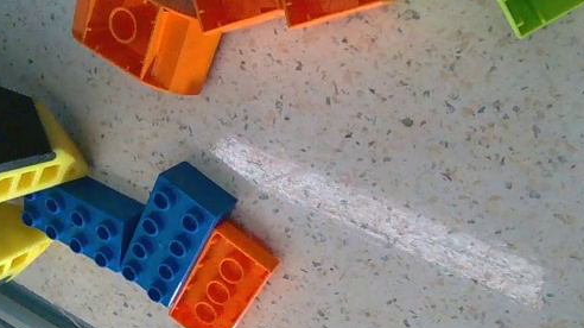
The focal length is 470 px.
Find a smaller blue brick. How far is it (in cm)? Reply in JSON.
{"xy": [84, 215], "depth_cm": 22.1}
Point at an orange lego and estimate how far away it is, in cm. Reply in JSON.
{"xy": [129, 19], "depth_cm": 17.5}
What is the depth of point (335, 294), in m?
0.207
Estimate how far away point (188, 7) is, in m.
0.174
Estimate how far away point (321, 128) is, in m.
0.183
